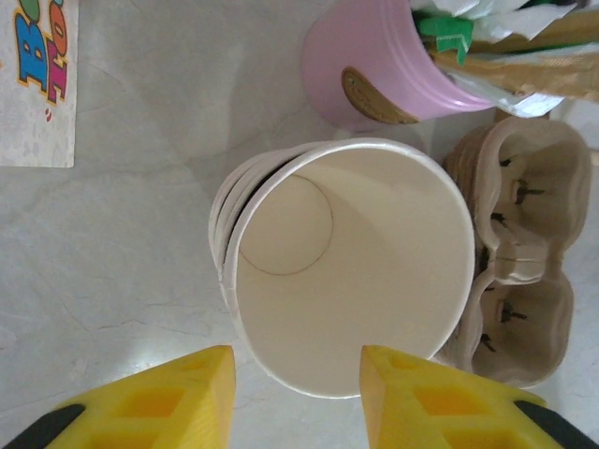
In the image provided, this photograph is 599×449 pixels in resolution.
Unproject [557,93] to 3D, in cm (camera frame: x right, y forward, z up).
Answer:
(8.1, 11.2, 4.1)

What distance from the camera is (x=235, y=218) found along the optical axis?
0.125m

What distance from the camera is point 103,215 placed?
277 millimetres

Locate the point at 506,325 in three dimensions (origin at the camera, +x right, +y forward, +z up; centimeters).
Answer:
(19.4, 33.2, -9.1)

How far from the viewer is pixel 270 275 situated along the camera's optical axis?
23.0 cm

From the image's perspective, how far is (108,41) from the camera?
261mm

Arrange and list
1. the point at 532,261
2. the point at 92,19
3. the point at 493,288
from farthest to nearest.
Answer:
the point at 493,288 → the point at 532,261 → the point at 92,19

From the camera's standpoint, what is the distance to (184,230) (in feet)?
0.966

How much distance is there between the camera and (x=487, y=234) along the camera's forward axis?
10.65 inches

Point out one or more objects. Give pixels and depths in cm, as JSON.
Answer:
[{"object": "top cup", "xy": [351, 282], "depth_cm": 19.3}]

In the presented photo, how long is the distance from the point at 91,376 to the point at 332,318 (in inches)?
9.04

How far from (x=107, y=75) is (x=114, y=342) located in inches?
8.09

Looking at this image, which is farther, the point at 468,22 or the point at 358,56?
the point at 358,56

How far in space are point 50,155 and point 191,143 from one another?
0.096 metres

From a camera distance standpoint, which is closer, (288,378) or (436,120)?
(288,378)

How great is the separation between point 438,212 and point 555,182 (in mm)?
230

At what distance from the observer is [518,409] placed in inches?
2.40

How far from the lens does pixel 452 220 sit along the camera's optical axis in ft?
0.444
